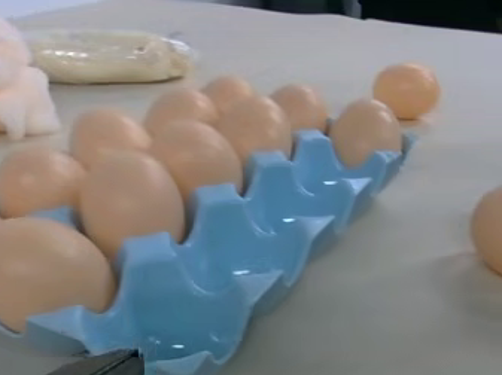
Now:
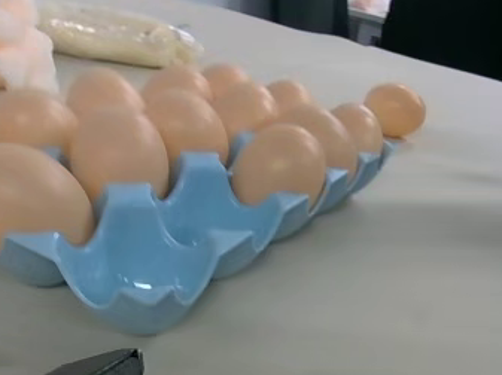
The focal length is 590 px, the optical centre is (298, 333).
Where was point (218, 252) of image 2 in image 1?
[248, 300]
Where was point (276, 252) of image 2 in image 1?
[306, 275]
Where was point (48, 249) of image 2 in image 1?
[72, 328]
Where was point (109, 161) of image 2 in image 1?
[122, 213]
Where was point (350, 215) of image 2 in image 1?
[375, 217]
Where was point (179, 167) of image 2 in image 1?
[194, 206]
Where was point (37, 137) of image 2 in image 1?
[45, 196]
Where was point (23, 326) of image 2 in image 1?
out of view
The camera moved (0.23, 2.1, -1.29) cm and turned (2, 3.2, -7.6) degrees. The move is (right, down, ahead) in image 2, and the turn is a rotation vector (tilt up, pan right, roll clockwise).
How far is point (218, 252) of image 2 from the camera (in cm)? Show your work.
In image 1: (248, 300)
Lens distortion: small
Without the rotation = (248, 300) rotated by (-2, -3.2, 7.6) degrees = (218, 312)
Shift in y = 312 - 252 = 60 px
Pixels from centre = 312 - 333 = -21 px
Depth = (focal length × move down - pixels from centre × move ahead) / shift = (590 × 2.1 - (-21) × (-1.29)) / 60 = (1239 - 27.09) / 60 = 1211.91 / 60 = 20.2 cm
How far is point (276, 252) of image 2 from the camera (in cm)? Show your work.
In image 1: (306, 275)
Lens distortion: small
Without the rotation = (306, 275) rotated by (-2, -3.2, 7.6) degrees = (279, 295)
Shift in y = 295 - 252 = 43 px
Pixels from centre = 295 - 333 = -38 px
Depth = (focal length × move down - pixels from centre × move ahead) / shift = (590 × 2.1 - (-38) × (-1.29)) / 43 = (1239 - 49.02) / 43 = 1189.98 / 43 = 27.7 cm
